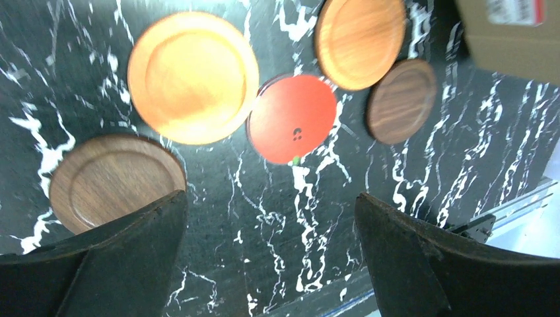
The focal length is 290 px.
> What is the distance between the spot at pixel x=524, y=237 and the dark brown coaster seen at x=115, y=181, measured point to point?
roughly 82.0cm
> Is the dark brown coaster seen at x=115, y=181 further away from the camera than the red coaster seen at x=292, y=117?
no
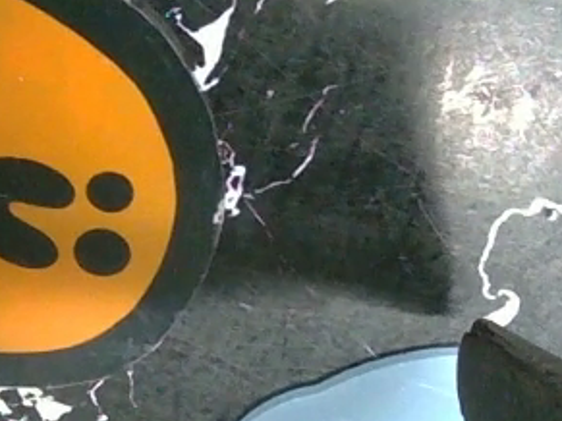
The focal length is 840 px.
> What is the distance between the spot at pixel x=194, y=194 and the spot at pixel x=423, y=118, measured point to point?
roughly 4.0cm
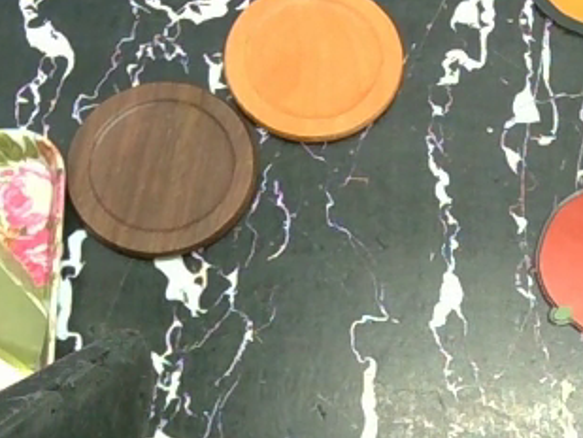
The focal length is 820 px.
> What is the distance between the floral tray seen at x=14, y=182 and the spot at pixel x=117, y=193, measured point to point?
roughly 5.0cm
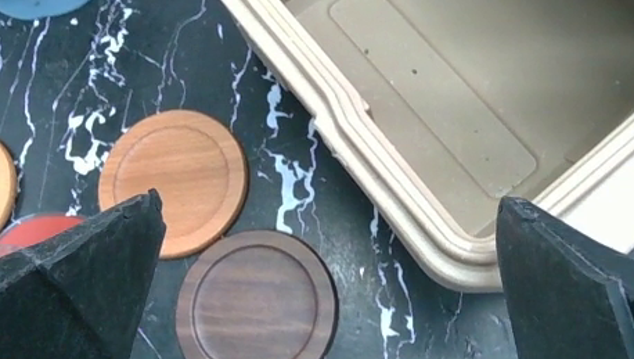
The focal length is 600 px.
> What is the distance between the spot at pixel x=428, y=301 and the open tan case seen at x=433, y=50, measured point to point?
roughly 15.2cm
